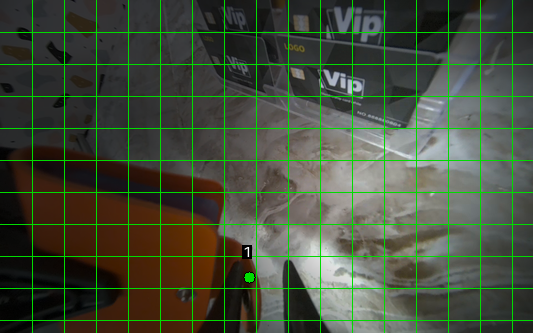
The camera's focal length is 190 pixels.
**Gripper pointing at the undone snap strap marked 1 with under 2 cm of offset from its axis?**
yep

